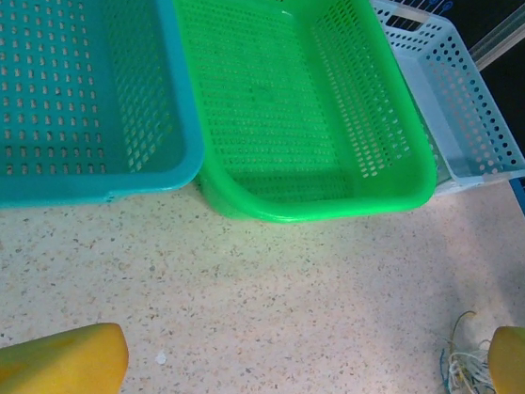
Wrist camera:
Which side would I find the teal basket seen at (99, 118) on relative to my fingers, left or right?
I'm going with left.

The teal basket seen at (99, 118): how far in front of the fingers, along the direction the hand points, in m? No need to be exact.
Around 0.25 meters forward.

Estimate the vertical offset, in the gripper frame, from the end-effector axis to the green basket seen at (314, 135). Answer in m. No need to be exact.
Move the gripper 0.05 meters down.

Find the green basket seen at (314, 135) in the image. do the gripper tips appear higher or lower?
The gripper tips are lower in the image.

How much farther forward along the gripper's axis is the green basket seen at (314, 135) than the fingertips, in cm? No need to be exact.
38 centimeters ahead.

